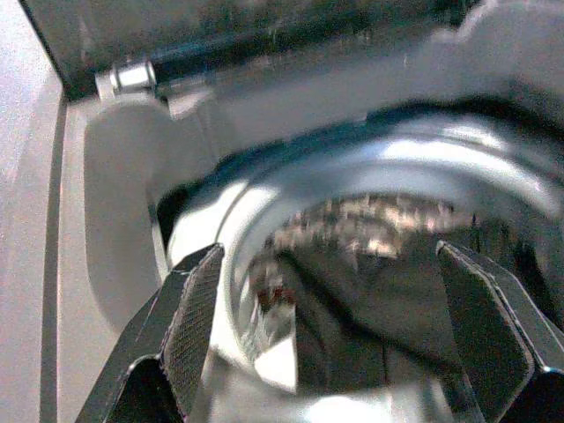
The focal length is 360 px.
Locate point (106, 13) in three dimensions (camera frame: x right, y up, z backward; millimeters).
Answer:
(-125, 138, -250)

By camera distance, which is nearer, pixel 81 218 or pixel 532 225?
pixel 81 218

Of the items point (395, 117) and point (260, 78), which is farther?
point (395, 117)

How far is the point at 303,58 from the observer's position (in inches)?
11.91

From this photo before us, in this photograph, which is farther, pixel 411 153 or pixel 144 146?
pixel 411 153

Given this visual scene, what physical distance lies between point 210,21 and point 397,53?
0.543ft

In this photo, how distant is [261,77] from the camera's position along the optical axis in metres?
0.293

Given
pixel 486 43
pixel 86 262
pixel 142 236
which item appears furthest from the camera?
pixel 486 43

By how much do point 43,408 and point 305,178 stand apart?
35.8cm

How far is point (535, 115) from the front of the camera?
36.7cm

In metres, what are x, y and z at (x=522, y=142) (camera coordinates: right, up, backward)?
(0.260, 0.074, -0.389)

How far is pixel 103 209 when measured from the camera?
183 millimetres

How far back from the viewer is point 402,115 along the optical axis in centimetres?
40.2

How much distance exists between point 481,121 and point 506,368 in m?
0.399

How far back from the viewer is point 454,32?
32.5 cm

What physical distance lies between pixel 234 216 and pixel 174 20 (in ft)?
0.586

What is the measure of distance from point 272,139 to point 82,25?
0.176 meters

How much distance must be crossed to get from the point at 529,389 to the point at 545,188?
40.2 cm

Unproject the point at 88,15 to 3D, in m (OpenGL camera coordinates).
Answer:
(-0.136, 0.135, -0.247)

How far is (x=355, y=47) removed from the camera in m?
0.312

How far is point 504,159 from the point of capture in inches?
15.87

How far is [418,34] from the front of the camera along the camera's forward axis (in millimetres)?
323

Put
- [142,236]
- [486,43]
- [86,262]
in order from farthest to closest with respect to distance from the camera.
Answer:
[486,43]
[142,236]
[86,262]
